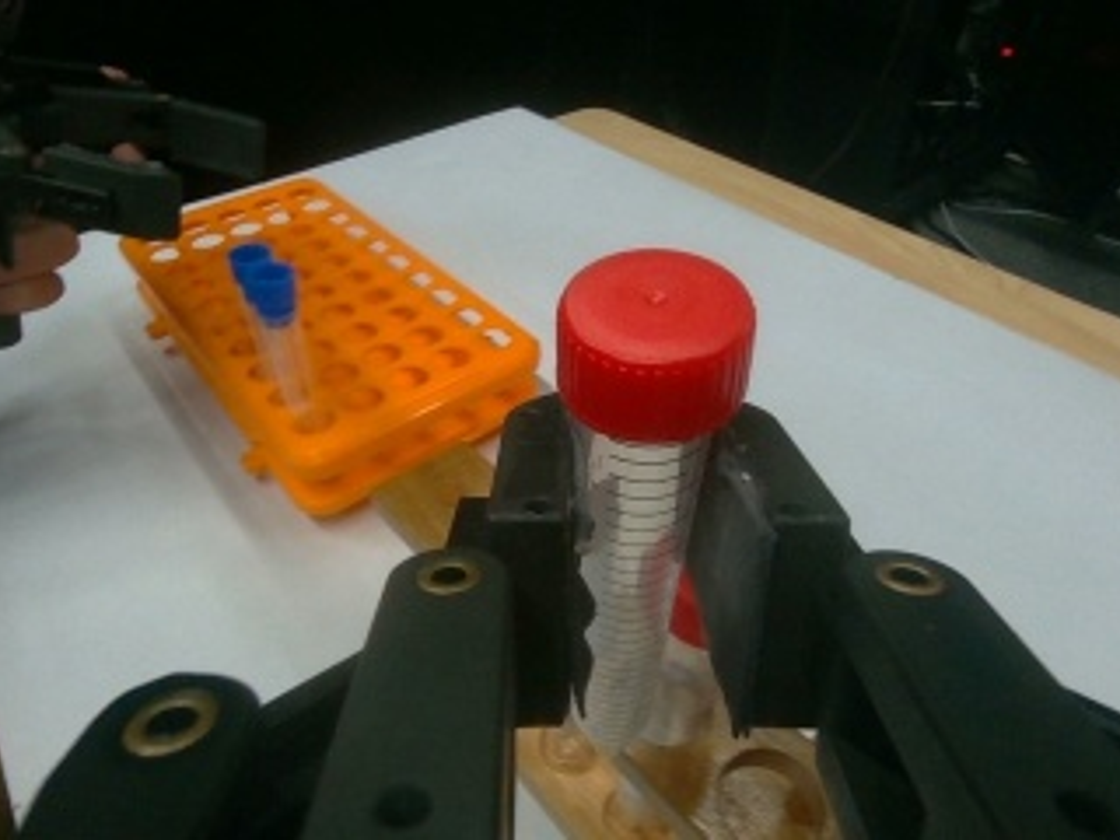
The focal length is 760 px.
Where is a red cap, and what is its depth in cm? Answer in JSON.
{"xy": [652, 341], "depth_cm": 6.5}
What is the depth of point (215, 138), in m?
0.33
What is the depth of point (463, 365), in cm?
33.5
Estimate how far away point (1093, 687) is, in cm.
26.7
